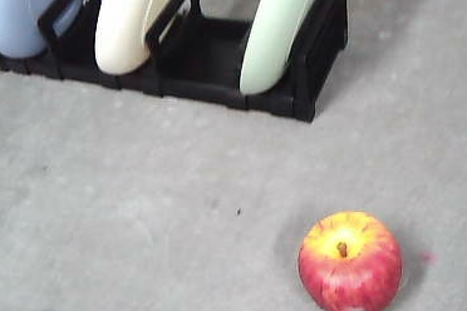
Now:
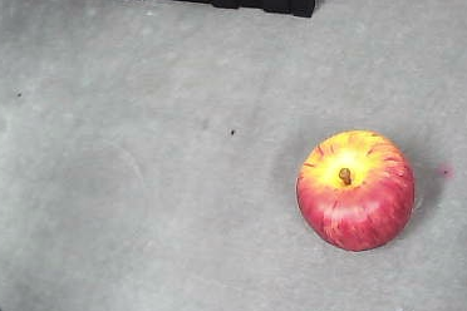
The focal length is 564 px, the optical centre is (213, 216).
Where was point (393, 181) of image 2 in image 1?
[384, 254]
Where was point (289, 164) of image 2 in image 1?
[289, 243]
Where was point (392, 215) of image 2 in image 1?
[383, 284]
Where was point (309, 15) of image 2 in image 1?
[310, 121]
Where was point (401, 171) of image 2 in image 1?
[391, 246]
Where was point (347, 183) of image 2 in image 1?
[343, 255]
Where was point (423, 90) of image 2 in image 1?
[408, 188]
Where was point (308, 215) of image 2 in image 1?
[307, 282]
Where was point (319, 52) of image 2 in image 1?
[318, 151]
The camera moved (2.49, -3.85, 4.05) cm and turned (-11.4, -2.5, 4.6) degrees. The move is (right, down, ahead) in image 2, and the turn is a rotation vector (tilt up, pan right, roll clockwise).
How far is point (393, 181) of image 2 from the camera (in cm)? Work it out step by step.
Same point in image 1: (384, 254)
Lens distortion: small
Corrected for the turn = (384, 254) rotated by (11.4, 2.5, -4.6) degrees = (411, 126)
Shift in y = 126 - 181 = -55 px
Pixels from centre = 126 - 216 = -90 px
Depth = (focal length × move down - pixels from centre × move ahead) / shift = (564 × (-3.85) - (-90) × 4.05) / (-55) = (-2171.4 - (-364.5)) / (-55) = -1806.9 / (-55) = 32.9 cm
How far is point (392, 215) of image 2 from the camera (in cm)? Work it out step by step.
Same point in image 1: (383, 284)
Lens distortion: small
Corrected for the turn = (383, 284) rotated by (11.4, 2.5, -4.6) degrees = (410, 157)
Shift in y = 157 - 215 = -58 px
Pixels from centre = 157 - 216 = -59 px
Depth = (focal length × move down - pixels from centre × move ahead) / shift = (564 × (-3.85) - (-59) × 4.05) / (-58) = (-2171.4 - (-238.95)) / (-58) = -1932.45 / (-58) = 33.3 cm
